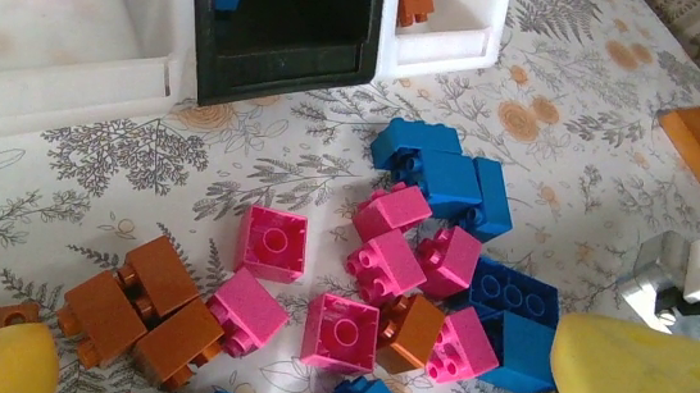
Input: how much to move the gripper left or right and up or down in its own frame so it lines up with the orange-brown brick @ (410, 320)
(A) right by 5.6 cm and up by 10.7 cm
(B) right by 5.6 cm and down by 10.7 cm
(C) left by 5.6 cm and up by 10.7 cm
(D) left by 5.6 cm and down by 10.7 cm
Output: (B)
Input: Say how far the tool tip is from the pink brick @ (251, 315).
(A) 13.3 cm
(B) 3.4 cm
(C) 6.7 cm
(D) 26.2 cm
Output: (A)
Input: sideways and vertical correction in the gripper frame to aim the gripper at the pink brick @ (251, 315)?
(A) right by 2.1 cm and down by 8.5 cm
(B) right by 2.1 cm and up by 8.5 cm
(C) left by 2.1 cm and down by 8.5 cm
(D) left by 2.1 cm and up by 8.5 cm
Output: (C)
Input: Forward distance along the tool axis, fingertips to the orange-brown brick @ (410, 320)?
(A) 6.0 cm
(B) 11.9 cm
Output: (B)
